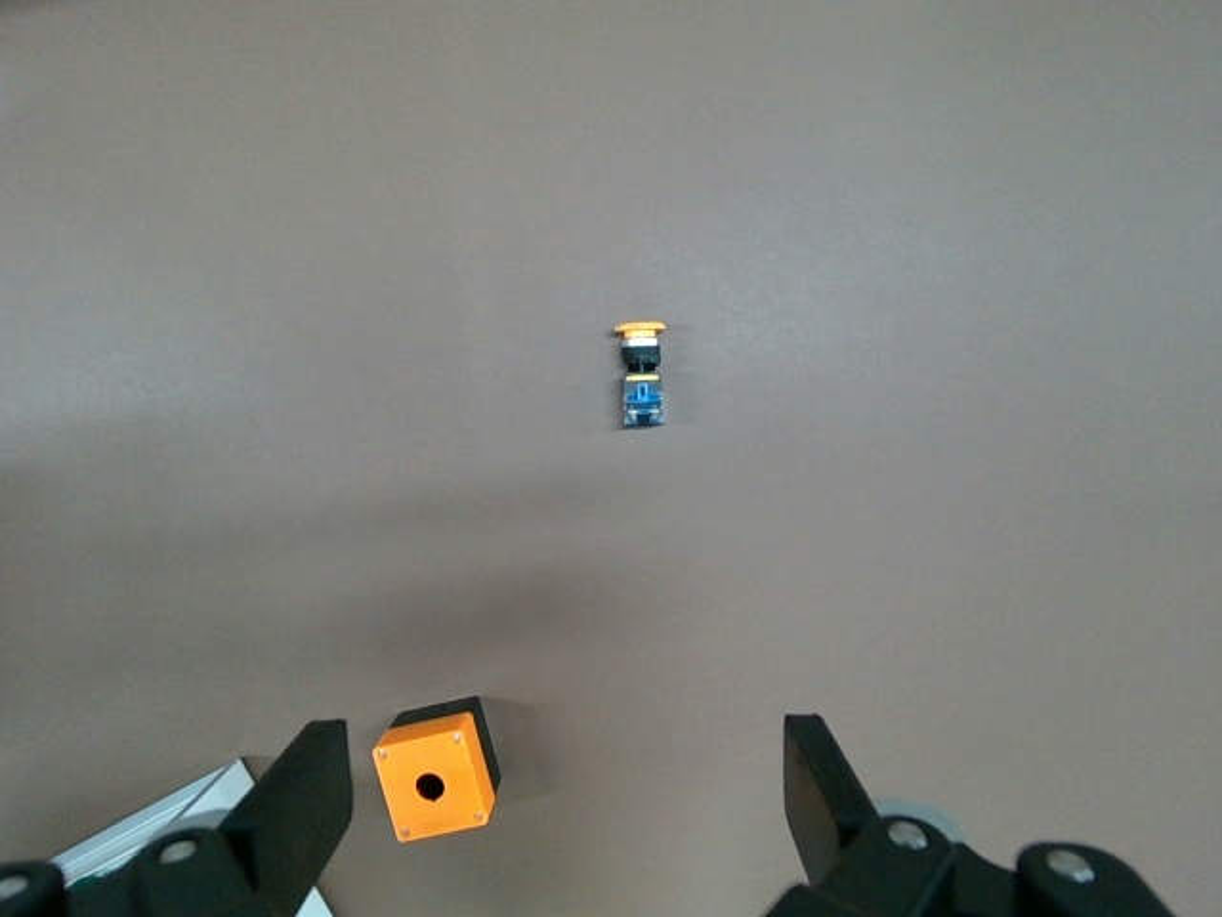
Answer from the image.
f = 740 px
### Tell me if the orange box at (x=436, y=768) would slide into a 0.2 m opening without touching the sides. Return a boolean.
true

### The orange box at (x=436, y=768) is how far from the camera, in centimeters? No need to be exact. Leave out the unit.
55

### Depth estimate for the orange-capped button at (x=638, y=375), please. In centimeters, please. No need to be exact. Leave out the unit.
55

